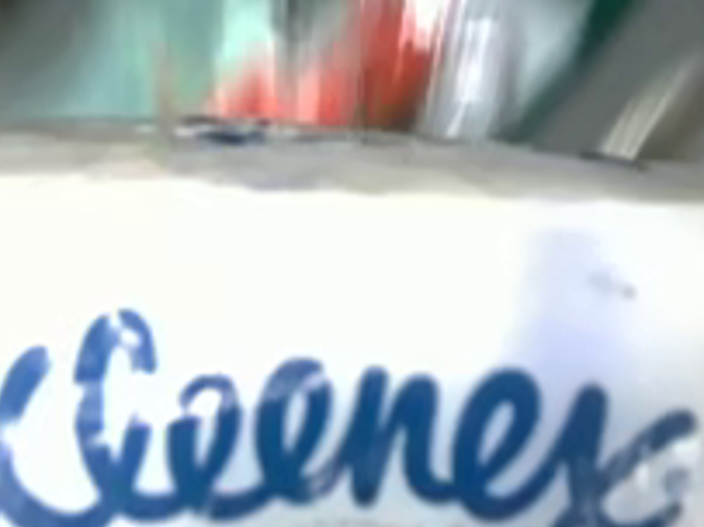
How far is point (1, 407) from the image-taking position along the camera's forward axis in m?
0.05

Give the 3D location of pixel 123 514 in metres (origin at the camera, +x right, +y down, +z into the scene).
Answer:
(-0.010, 0.011, 0.050)

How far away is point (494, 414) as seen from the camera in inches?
1.93

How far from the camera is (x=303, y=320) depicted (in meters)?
0.05

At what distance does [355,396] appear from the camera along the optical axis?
4.9 cm

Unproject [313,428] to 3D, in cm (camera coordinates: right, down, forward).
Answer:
(-0.2, 0.7, 4.9)

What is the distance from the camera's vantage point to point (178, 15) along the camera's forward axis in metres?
0.29

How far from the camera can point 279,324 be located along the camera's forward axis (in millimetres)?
49

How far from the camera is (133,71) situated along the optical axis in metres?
0.28

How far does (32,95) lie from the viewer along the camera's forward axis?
0.29 metres

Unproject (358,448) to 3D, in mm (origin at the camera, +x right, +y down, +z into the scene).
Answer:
(0, 8, 49)

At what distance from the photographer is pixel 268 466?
49 mm
